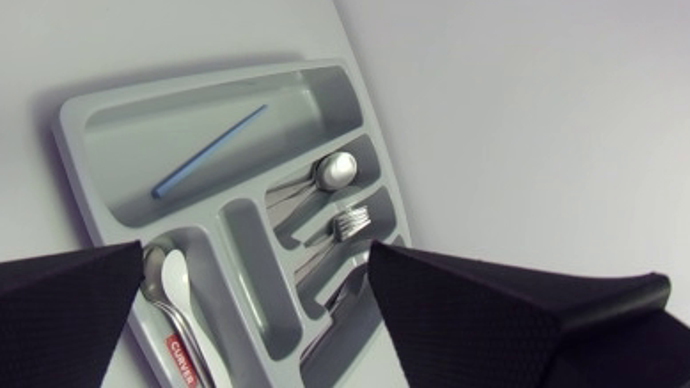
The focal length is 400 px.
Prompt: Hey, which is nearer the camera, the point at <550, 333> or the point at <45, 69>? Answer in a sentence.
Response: The point at <550, 333> is nearer the lens.

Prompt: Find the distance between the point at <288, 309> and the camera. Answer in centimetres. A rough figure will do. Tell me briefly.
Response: Approximately 30 centimeters.

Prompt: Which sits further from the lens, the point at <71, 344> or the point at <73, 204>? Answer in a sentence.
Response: I'd go with the point at <73, 204>.

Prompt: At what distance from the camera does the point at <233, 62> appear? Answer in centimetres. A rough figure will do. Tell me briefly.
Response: 37 centimeters.

